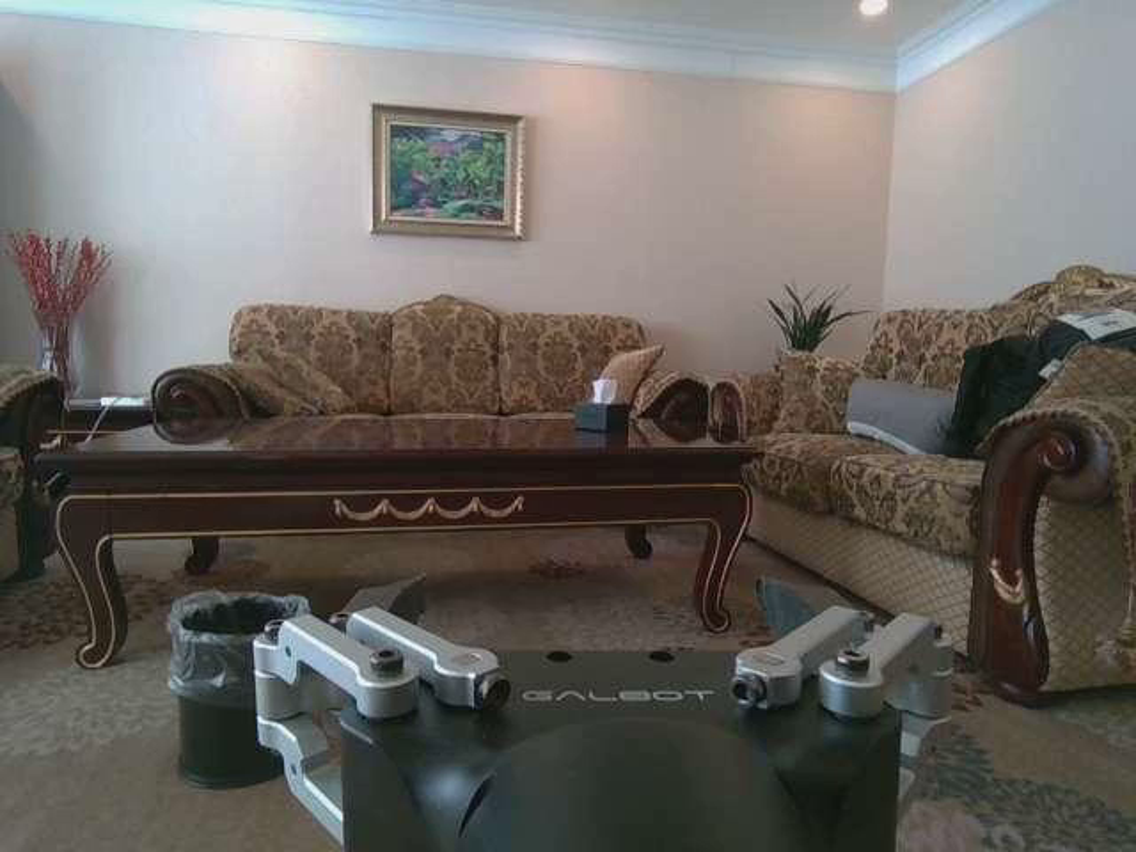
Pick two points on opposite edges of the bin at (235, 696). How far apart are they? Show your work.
Physical size ≈ 33.8 cm
Opposite edges: (232, 787), (239, 594)
Size in the image = √((239 − 232)² + (787 − 594)²) = 193 px
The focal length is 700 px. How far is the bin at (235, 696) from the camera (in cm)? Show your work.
Depth = focal length × physical size / size in the image = 700 × 33.8 / 193 = 122.6 cm
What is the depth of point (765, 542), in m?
2.57
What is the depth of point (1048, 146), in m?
3.04
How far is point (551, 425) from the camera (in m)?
2.27
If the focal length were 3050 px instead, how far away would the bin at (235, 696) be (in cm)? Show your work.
Depth = focal length × physical size / size in the image = 3050 × 33.8 / 193 = 534.1 cm
